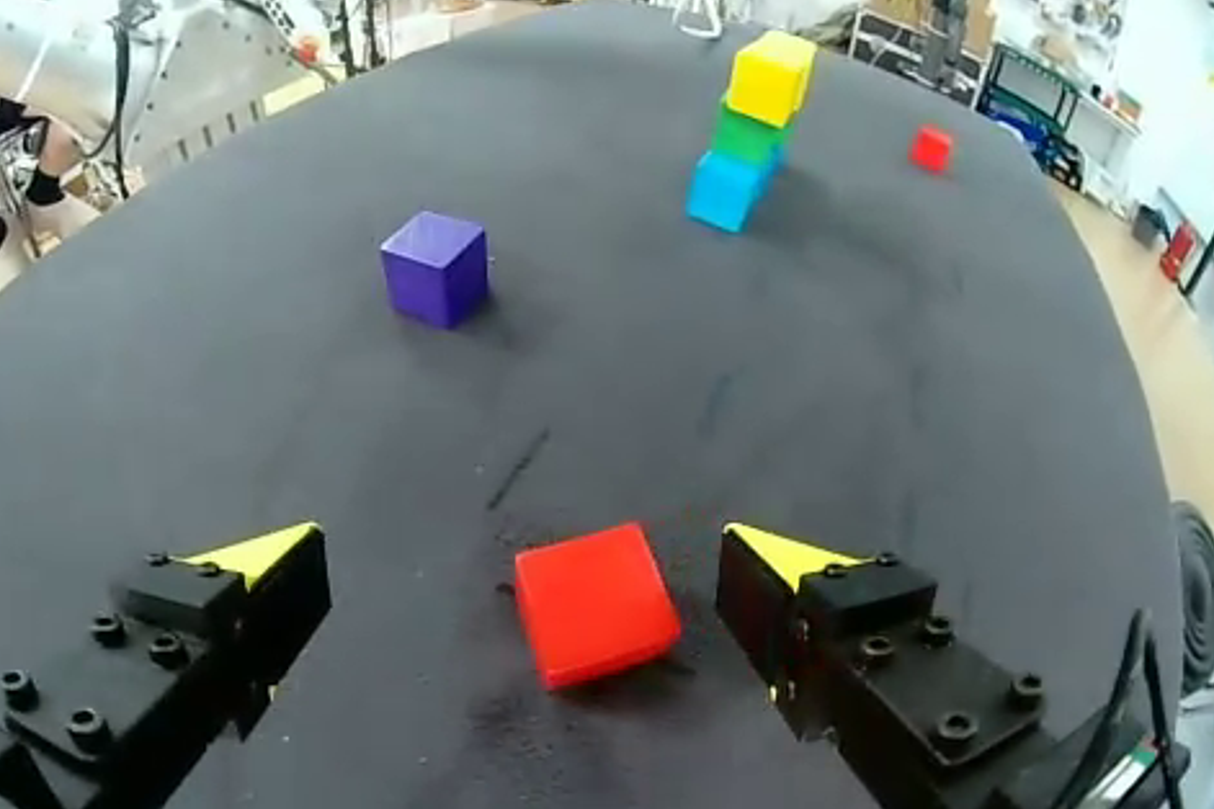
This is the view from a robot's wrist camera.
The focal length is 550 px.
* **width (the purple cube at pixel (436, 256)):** 1.5 inches
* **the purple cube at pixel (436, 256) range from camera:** 7.4 inches
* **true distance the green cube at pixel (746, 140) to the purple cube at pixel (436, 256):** 6.5 inches
